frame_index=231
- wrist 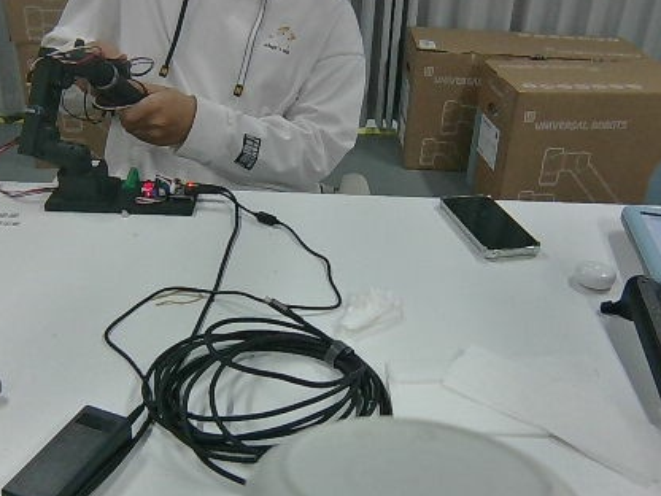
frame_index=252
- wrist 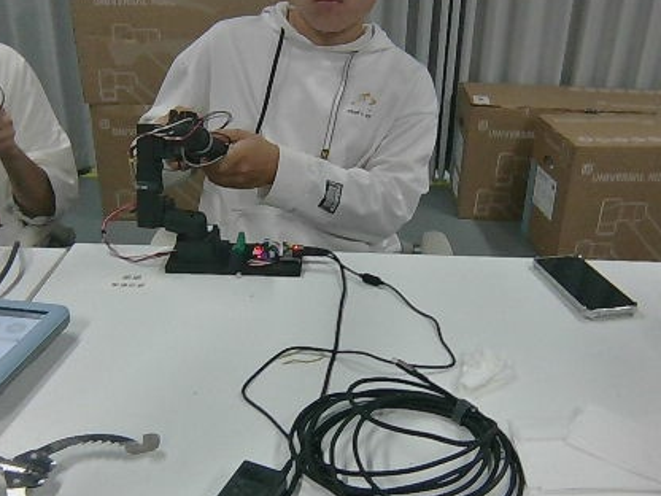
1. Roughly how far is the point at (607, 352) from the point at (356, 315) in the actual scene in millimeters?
295 millimetres
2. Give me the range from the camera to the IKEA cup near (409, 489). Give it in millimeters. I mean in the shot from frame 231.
117 millimetres
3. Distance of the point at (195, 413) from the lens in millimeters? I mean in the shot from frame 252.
738 millimetres
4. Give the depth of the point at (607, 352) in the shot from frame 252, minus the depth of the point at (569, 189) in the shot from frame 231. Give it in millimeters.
-1811 millimetres
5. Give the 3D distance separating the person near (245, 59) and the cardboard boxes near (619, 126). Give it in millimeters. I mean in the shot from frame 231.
1687 millimetres
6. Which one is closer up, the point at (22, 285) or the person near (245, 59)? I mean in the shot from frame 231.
the point at (22, 285)
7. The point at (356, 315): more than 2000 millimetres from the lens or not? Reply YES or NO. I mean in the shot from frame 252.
NO
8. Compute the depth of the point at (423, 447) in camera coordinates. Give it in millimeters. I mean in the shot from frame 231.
132 millimetres
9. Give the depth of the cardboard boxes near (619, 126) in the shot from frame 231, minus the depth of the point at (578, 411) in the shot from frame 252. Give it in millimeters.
1810 millimetres
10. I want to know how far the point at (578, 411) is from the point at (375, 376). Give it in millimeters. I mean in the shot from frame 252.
213 millimetres
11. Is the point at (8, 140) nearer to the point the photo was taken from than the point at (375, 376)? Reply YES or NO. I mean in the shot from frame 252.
NO
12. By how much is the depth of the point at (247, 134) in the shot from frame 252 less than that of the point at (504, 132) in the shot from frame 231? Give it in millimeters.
1569 millimetres
